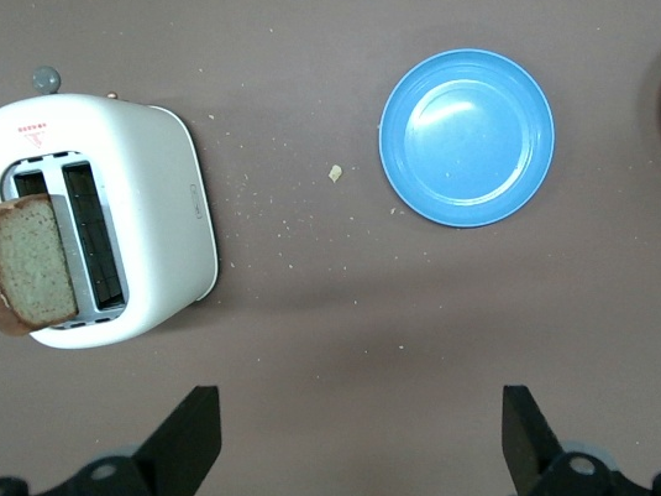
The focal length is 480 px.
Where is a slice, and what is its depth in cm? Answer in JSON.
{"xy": [33, 292], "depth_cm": 37.2}
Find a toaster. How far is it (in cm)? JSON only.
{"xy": [115, 165], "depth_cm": 40.4}
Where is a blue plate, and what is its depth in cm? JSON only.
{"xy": [467, 123], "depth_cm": 55.2}
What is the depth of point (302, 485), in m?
0.607
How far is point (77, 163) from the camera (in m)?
0.406
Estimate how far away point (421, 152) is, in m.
0.555
